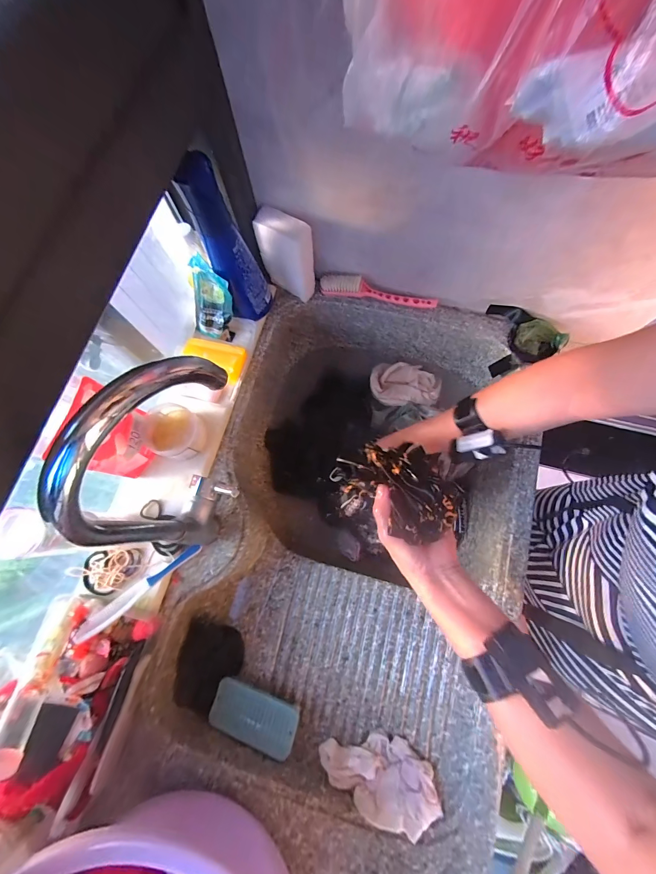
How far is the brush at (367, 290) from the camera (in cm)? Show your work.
Edges: (319, 282), (436, 299)
Actual size across the line of sight ≈ 22.2 cm
Size in the image = sqrt((436 - 319)^2 + (299 - 282)^2) = 118 px
Focal length ≈ 330 px
Depth = focal length * actual size / size in the image = 330 * 22.2 / 118 = 62.1 cm
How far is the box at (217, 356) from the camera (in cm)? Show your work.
Edges: (183, 347), (243, 368)
Actual size across the line of sight ≈ 11.0 cm
Size in the image = sqrt((243 - 183)^2 + (368 - 347)^2) = 64 px
Depth = focal length * actual size / size in the image = 330 * 11.0 / 64 = 56.7 cm
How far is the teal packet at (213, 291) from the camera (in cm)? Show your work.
Edges: (199, 253), (208, 337)
Actual size across the line of sight ≈ 14.4 cm
Size in the image = sqrt((208 - 199)^2 + (337 - 253)^2) = 84 px
Depth = focal length * actual size / size in the image = 330 * 14.4 / 84 = 56.6 cm
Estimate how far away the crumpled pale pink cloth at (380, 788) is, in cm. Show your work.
Edges: (325, 741), (420, 838)
Actual size across the line of sight ≈ 18.9 cm
Size in the image = sqrt((420 - 325)^2 + (838 - 741)^2) = 136 px
Depth = focal length * actual size / size in the image = 330 * 18.9 / 136 = 45.9 cm
